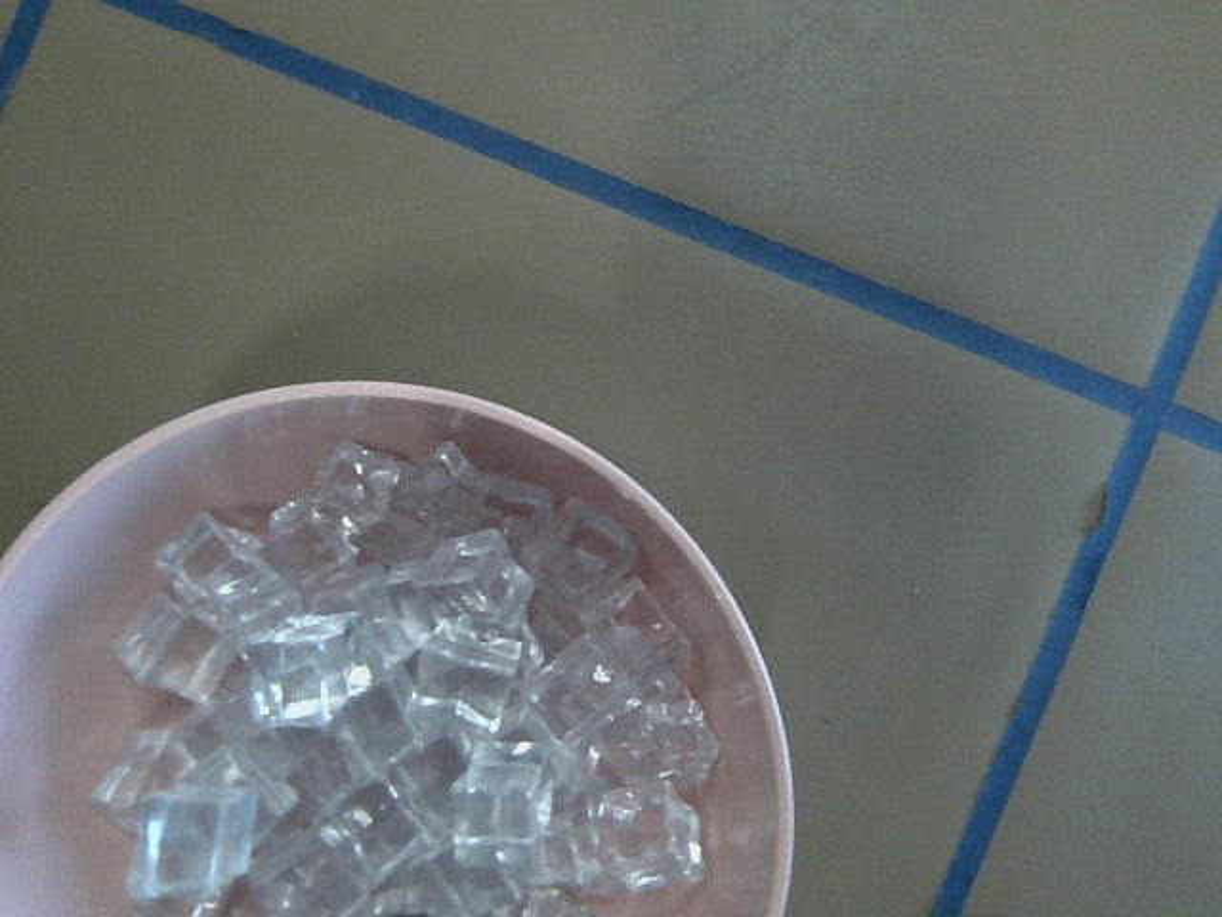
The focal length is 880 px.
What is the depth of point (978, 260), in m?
0.30
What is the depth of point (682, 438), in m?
0.30
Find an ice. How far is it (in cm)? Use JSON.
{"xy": [176, 654], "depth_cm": 25.5}
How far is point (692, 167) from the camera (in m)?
0.30
